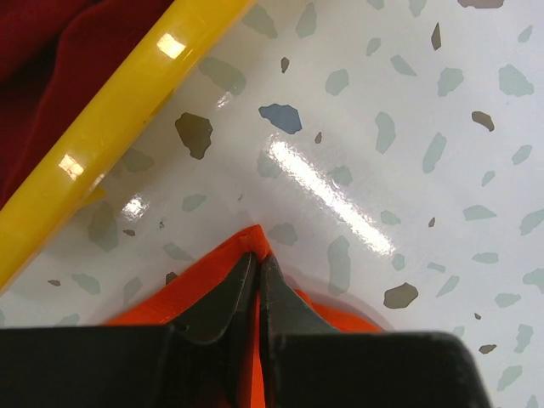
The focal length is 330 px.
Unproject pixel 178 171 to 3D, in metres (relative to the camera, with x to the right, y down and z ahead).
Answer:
(-0.044, -0.016, 0.145)

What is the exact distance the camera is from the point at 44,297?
151 millimetres

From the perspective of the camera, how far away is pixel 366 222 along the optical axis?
161 millimetres

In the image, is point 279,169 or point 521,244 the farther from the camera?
point 521,244

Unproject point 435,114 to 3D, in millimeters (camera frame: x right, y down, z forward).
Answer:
(74, -43, 153)

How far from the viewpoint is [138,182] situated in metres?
0.145

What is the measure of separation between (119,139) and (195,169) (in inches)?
2.52

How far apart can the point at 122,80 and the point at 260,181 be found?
8.0cm

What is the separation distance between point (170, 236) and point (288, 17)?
108 mm

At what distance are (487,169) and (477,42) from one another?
5.9 centimetres

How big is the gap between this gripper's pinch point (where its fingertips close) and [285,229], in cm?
2.0

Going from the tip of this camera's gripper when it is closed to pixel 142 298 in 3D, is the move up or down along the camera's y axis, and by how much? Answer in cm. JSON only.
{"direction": "down", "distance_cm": 1.9}

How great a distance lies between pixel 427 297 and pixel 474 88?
10.7 cm

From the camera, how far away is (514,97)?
0.511 feet

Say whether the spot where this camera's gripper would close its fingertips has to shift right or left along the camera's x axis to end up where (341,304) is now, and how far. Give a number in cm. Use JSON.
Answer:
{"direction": "right", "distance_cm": 4.1}

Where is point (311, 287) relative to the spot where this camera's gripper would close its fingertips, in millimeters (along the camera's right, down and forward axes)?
(25, 16, 18)

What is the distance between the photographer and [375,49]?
0.143 metres

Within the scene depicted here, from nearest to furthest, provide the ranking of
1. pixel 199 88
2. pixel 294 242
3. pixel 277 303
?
1. pixel 277 303
2. pixel 199 88
3. pixel 294 242

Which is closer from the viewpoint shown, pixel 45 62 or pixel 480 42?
pixel 45 62

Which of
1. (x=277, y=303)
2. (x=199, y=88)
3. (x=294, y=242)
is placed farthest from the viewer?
(x=294, y=242)

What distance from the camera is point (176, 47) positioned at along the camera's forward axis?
0.078m

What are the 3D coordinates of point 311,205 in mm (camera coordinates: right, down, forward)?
(16, -1, 156)

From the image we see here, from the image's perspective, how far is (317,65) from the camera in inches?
5.60

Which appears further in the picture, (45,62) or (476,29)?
(476,29)

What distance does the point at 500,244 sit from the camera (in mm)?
173

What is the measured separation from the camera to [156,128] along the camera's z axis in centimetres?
14.0

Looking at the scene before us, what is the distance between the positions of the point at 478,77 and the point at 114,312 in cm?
20.3
